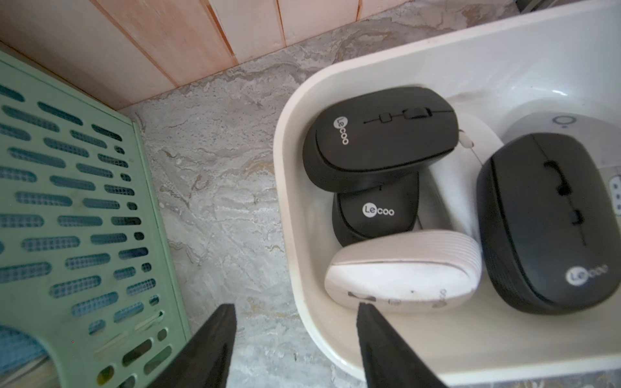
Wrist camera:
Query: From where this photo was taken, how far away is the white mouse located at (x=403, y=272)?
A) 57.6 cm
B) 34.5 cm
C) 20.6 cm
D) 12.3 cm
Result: D) 12.3 cm
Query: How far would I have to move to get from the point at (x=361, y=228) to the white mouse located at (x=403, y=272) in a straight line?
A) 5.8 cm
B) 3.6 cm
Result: B) 3.6 cm
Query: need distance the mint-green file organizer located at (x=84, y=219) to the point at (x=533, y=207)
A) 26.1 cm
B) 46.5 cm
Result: A) 26.1 cm
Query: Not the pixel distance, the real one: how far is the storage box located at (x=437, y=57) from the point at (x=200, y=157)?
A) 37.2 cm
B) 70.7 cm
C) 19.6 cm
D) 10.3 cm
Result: C) 19.6 cm
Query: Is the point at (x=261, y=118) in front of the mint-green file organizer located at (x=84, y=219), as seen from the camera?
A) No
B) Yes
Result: A) No
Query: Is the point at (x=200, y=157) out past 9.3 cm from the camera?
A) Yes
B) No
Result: A) Yes
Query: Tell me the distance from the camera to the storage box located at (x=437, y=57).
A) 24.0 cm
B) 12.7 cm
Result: B) 12.7 cm
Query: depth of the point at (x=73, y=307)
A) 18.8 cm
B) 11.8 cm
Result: B) 11.8 cm
